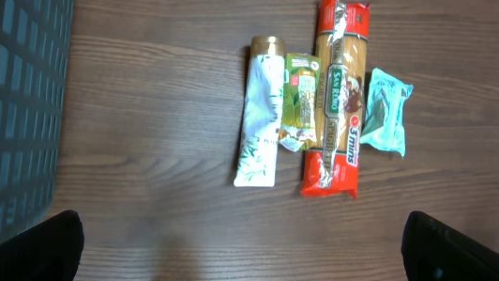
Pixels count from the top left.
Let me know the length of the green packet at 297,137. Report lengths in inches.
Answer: 5.5 in.
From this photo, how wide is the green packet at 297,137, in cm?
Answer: Probably around 4.3 cm.
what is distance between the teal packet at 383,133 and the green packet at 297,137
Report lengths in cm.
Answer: Best guess: 14.4 cm.
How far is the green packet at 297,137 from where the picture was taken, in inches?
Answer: I'd say 16.8 in.
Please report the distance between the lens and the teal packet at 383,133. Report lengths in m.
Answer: Approximately 0.465 m.
